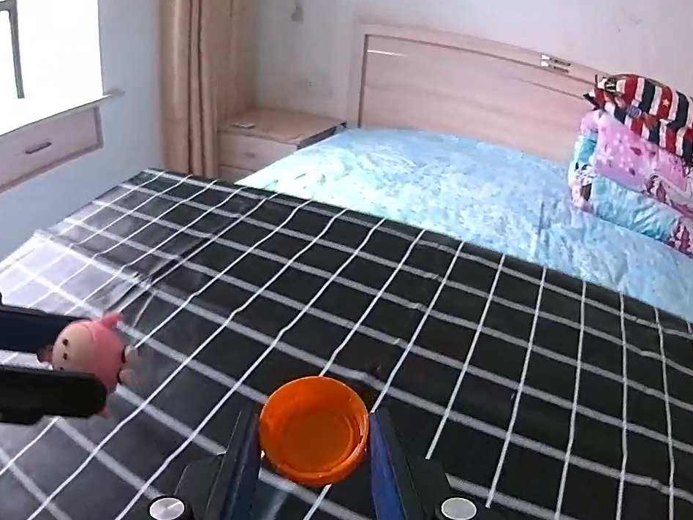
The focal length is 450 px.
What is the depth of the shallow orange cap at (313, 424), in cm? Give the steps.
Physical size ≈ 3.2 cm
Edge pixels: (313, 375), (313, 487)
Size in the image = 487 − 375 = 112 px
Depth = focal length × physical size ÷ size in the image = 450 × 3.2 ÷ 112 = 12.9 cm
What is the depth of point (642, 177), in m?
1.122
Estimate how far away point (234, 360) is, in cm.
34.3
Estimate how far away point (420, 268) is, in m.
0.443
